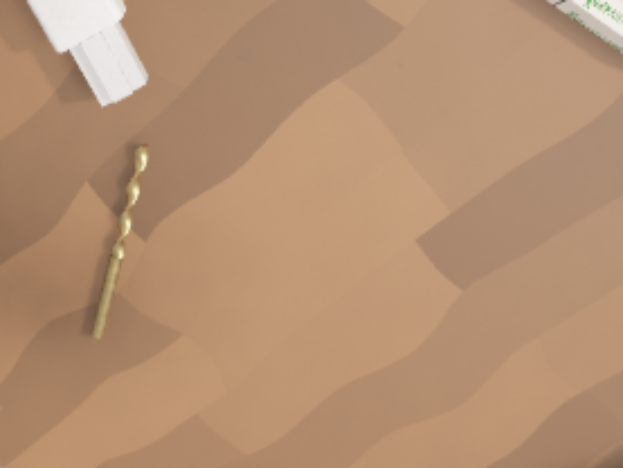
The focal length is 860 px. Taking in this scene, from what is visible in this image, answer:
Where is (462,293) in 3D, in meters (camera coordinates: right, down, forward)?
(0.039, 0.016, 0.235)

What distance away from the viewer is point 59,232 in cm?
21.6

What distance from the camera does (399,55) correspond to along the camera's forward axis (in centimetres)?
20.8

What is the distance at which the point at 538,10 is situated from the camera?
0.207 m

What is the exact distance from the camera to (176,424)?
24.4 centimetres

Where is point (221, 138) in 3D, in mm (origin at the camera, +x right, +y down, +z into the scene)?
(-22, -23, 211)

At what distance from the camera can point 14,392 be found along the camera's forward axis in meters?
0.235

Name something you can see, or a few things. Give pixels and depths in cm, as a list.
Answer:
- plug [77,5]: 18.4 cm

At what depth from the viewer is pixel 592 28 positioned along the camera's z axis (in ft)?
0.669

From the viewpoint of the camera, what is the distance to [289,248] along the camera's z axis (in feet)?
0.737

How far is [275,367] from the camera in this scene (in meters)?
0.239
